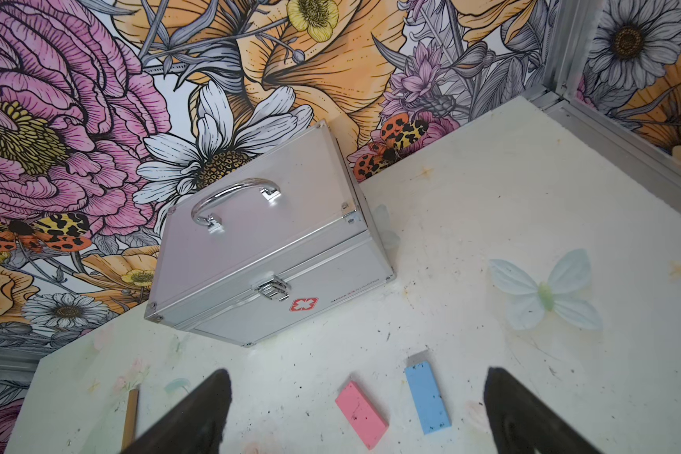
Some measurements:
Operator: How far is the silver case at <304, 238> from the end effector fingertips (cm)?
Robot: approx. 17.3 cm
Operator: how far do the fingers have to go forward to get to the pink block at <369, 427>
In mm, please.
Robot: approx. 105 mm
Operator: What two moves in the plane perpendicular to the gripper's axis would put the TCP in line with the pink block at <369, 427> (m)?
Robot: 0.015 m to the right; 0.215 m down
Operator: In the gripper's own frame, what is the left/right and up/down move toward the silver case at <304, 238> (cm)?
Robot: 4.9 cm to the left; 3.0 cm down
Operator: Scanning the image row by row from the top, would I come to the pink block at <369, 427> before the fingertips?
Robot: no
